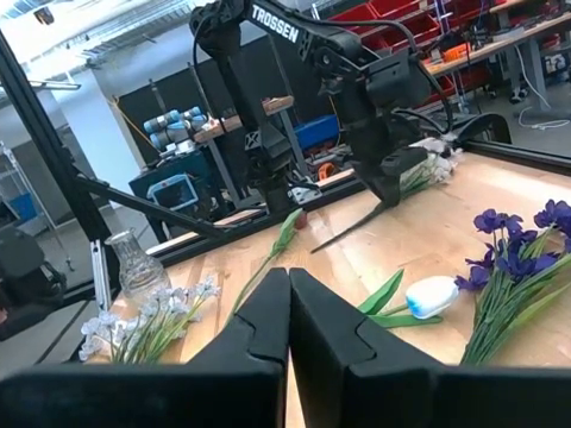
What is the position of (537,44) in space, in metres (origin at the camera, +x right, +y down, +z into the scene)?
(1.972, -1.338, 3.185)

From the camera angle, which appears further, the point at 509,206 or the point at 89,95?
the point at 89,95

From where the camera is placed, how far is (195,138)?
2.720 metres

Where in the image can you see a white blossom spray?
[430, 167]

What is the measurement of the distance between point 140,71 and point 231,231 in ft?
15.800

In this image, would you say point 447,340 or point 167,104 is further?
point 167,104

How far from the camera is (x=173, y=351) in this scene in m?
0.467

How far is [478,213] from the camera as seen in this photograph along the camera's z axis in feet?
1.702

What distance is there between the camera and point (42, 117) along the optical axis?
2.204 ft

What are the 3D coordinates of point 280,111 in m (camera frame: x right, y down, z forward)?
(-0.045, -0.711, 2.655)

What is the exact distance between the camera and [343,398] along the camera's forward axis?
62 mm

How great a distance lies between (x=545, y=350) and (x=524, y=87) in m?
4.151

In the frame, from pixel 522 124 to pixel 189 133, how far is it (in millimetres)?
2662

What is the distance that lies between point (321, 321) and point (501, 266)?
331mm

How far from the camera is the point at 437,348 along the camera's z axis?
1.079ft

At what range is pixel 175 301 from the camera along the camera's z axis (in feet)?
1.693

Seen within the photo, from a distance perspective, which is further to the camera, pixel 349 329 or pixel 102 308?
pixel 102 308

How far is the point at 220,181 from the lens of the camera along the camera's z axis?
2939 millimetres
